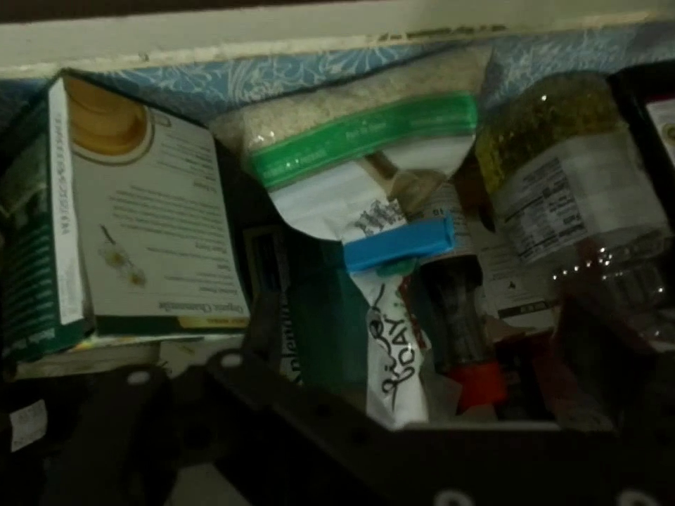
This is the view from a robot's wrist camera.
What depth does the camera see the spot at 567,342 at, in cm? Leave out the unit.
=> 15.7
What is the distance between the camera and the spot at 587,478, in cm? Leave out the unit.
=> 8.4
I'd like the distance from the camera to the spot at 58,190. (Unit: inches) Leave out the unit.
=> 7.5
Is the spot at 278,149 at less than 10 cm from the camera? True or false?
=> false
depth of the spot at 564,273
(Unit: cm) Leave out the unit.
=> 29.7
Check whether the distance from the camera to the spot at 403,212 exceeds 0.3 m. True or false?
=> false
